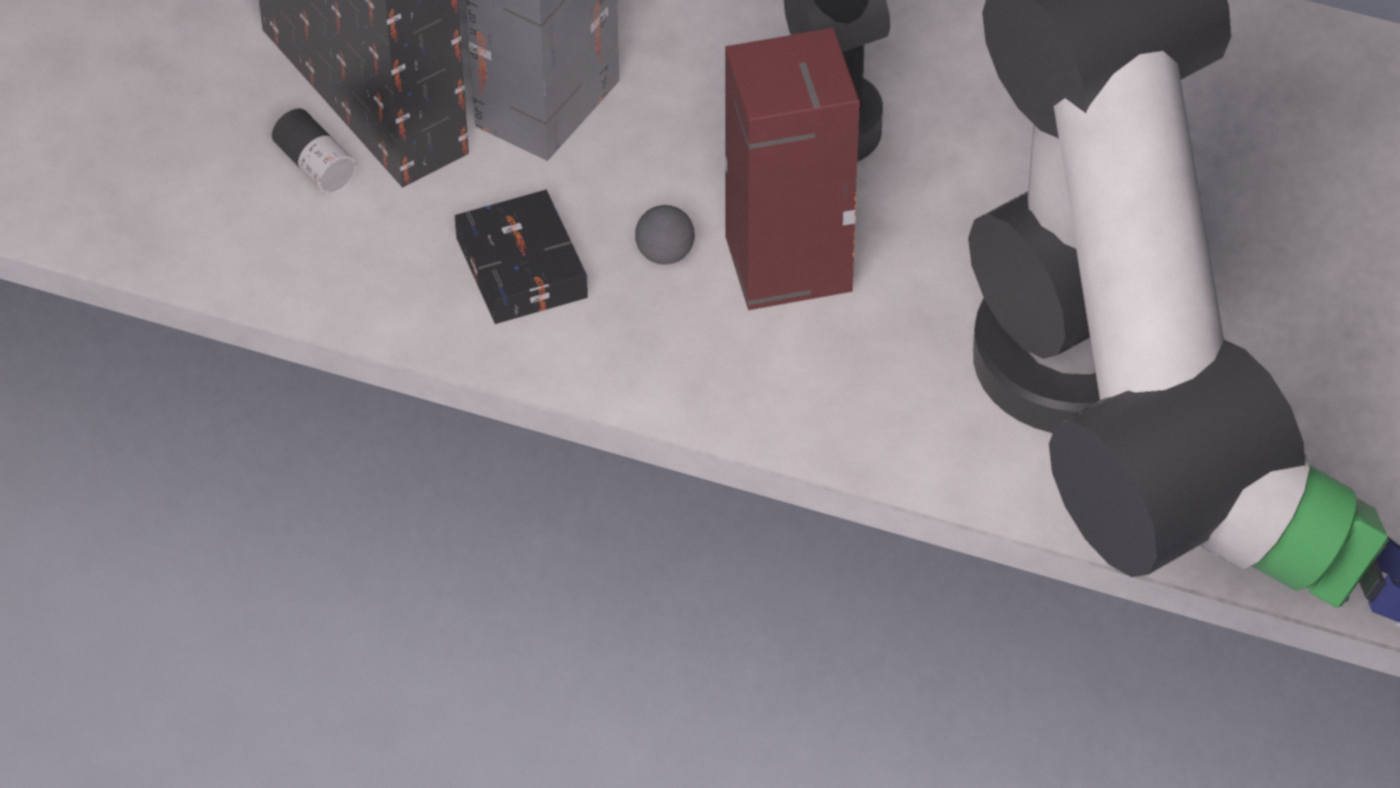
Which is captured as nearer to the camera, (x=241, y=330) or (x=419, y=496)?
(x=241, y=330)

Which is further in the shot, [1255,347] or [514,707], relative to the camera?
[514,707]

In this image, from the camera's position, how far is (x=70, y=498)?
3.726 metres

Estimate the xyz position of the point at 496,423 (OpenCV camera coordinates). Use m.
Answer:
(-0.184, 0.027, 3.777)

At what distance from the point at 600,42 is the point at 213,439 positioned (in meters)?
0.874

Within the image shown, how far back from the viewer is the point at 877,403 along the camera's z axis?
289.7cm

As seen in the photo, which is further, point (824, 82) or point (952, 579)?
point (952, 579)

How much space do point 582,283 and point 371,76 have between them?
21.3 centimetres

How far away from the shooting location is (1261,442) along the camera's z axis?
2.549 metres

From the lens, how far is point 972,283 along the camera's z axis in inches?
116.75

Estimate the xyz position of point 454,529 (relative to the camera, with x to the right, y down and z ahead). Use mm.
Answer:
(-218, 120, 3701)

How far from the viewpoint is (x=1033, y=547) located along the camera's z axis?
281.9cm

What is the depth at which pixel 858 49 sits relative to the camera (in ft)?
9.739

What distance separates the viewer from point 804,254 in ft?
9.568

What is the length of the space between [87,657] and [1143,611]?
3.013 feet

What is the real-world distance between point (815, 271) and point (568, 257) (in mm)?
175

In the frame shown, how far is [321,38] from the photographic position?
3023 millimetres

